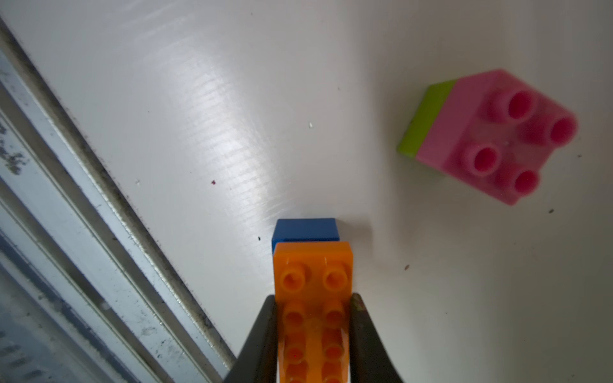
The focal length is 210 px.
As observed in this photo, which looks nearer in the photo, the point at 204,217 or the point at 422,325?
the point at 204,217

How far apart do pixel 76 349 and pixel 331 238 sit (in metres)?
0.172

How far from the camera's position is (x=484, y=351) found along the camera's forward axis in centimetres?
16.3

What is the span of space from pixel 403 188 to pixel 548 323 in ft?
0.527

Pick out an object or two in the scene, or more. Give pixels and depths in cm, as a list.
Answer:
- blue brick [305,228]: 11.1 cm
- long orange lego brick [313,281]: 8.5 cm

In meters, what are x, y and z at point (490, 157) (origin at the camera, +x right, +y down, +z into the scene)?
(0.061, -0.010, 0.073)

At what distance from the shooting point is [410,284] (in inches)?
5.48

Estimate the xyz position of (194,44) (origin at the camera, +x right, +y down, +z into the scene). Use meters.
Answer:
(-0.050, -0.059, 0.094)

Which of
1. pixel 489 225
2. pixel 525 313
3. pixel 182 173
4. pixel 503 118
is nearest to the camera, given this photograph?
pixel 503 118

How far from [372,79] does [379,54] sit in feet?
0.034

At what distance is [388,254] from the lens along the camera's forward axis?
0.132 metres

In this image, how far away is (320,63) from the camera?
0.324 feet

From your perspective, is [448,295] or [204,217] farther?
[448,295]

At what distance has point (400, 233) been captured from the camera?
0.128m

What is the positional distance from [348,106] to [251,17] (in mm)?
56

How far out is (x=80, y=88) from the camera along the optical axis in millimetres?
96

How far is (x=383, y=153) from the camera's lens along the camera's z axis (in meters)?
0.113

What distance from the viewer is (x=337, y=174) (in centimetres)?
11.5
